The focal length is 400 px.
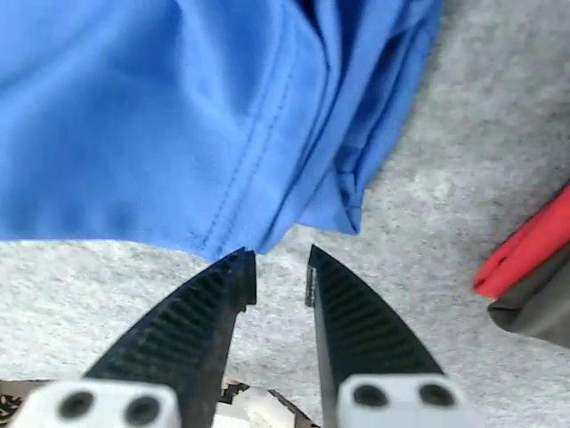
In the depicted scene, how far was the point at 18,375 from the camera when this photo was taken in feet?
1.008

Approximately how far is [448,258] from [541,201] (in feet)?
0.130

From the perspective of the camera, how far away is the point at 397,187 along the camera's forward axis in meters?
0.142

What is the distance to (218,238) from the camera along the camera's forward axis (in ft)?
0.518

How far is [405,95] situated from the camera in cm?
11.2

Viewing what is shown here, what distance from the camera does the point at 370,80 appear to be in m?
0.109

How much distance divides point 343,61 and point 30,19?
0.287ft

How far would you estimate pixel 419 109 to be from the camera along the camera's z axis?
0.121m

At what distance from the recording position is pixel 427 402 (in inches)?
2.92

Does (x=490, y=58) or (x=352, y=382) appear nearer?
(x=352, y=382)

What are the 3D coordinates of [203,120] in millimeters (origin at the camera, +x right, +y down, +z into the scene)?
(-24, -28, 128)

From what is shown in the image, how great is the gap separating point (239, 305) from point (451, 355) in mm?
143

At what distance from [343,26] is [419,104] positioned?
0.121 ft

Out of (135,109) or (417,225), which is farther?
(417,225)

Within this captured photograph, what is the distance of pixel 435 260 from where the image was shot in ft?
0.544

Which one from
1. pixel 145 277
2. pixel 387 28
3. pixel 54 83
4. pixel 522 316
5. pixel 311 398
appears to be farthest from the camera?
pixel 311 398

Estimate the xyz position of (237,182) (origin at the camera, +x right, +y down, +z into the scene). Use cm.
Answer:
(-1.5, -0.9, 13.9)

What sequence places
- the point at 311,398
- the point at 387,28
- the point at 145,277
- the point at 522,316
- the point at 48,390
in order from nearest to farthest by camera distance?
the point at 48,390 < the point at 387,28 < the point at 522,316 < the point at 145,277 < the point at 311,398

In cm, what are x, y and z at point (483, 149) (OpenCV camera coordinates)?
(6.4, -1.9, 12.8)

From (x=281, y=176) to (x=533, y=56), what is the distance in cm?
7.6

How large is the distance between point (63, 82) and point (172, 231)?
0.215ft

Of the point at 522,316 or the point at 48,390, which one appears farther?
the point at 522,316

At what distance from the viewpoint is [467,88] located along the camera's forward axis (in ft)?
0.380
